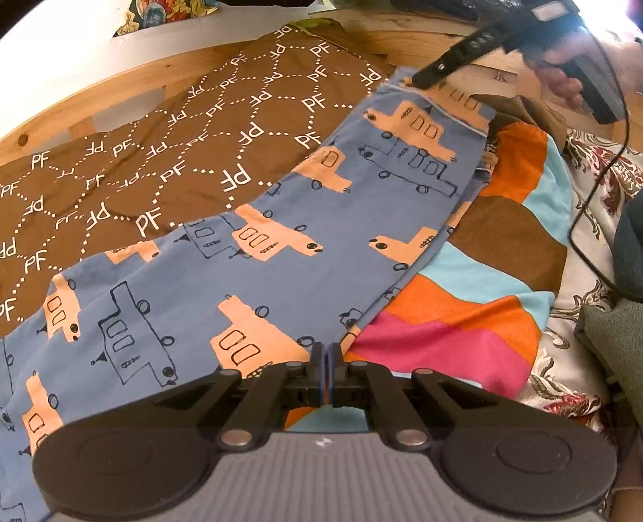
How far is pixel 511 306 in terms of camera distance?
157mm

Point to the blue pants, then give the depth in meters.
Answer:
[249,257], 0.229 meters

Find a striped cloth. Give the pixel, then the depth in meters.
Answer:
(474,289), 0.183 meters

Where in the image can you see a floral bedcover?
(582, 361)

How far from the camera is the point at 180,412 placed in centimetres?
6.4

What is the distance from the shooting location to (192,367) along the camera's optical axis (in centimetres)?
16.0

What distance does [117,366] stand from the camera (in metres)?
0.157

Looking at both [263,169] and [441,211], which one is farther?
[263,169]

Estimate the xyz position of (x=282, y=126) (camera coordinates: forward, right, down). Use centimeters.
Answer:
(31.4, -4.9, -17.8)

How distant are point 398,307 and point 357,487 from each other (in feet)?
0.469

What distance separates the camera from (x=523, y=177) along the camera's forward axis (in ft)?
0.767

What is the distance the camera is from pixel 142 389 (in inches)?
5.78

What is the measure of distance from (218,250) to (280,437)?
200 millimetres

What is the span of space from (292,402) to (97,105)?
0.518m

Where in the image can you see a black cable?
(594, 189)

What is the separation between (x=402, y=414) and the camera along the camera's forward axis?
6.7 cm

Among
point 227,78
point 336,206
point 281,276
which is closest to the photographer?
point 281,276

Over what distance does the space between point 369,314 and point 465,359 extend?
6.3 cm

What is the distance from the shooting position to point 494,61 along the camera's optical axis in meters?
0.338

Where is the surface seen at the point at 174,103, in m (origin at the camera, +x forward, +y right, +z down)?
(0.363, -0.234, -0.274)

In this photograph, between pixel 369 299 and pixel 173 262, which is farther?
pixel 173 262
